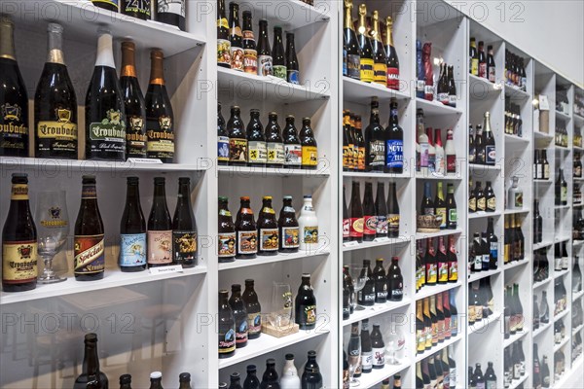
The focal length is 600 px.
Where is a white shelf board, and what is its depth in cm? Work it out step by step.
Pixel: (273, 259)
Opposite edges: (219, 266), (330, 252)
Span in pixels = √((330 − 219)² + (266 − 252)²) = 112 px
Actual span ≈ 37.5 cm
Distance = focal length × actual span / span in pixels = 600 × 37.5 / 112 = 200.9 cm
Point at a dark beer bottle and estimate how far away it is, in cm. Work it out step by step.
Pixel: (55, 104)
Opposite edges: (54, 23), (55, 157)
Span in pixels = √((55 − 54)² + (157 − 23)²) = 134 px
Actual span ≈ 35.5 cm
Distance = focal length × actual span / span in pixels = 600 × 35.5 / 134 = 159.0 cm
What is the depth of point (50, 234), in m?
1.621
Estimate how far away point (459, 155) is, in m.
2.838
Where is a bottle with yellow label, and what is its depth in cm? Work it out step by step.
Pixel: (308, 146)
Opposite edges: (305, 118), (310, 168)
Span in pixels = √((310 − 305)² + (168 − 118)²) = 50 px
Actual span ≈ 18.3 cm
Distance = focal length × actual span / span in pixels = 600 × 18.3 / 50 = 219.6 cm
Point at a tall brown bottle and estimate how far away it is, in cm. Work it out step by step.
Pixel: (159, 113)
Opposite edges: (155, 50), (163, 161)
Span in pixels = √((163 − 155)² + (161 − 50)²) = 111 px
Actual span ≈ 33.7 cm
Distance = focal length × actual span / span in pixels = 600 × 33.7 / 111 = 182.2 cm
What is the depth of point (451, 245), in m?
2.842
